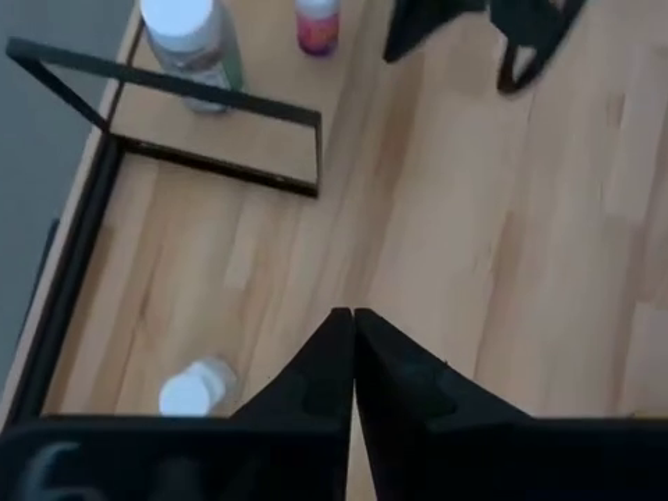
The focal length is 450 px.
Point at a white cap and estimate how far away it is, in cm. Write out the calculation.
Position in the image: (195, 22)
Edges: (146, 26), (219, 26)
Apparent size = 219 - 146 = 73 px
True size ≈ 4.7 cm
Distance = focal length · true size / apparent size = 450 · 4.7 / 73 = 29.0 cm
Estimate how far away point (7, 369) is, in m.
1.23
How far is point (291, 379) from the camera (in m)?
0.07
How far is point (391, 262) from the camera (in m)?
0.44
